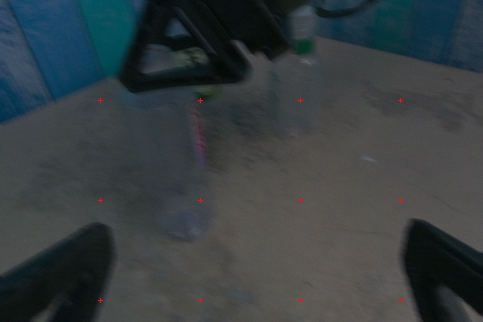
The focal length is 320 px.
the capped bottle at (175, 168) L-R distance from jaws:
6 cm to the left
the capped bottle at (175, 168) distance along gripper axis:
14 cm
